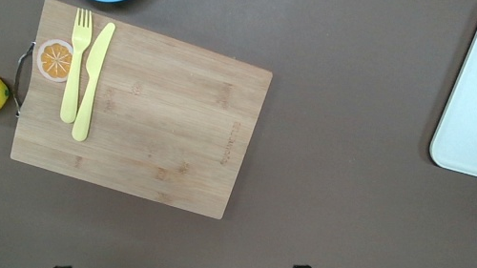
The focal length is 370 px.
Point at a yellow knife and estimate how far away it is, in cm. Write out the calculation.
Position in the image: (96, 55)
Edge pixels: (76, 139), (106, 24)
Apparent span = sqrt((106 - 76)^2 + (139 - 24)^2) = 119 px
Actual span ≈ 16.6 cm
Depth = focal length * actual span / apparent span = 370 * 16.6 / 119 = 51.6 cm
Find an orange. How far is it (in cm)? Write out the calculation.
Position in the image: (54, 55)
Edge pixels: (50, 79), (58, 39)
Apparent span = sqrt((58 - 50)^2 + (79 - 39)^2) = 41 px
Actual span ≈ 5.6 cm
Depth = focal length * actual span / apparent span = 370 * 5.6 / 41 = 50.5 cm
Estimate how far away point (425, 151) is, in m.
0.57
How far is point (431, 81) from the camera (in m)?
0.55
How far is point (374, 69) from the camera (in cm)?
54.1
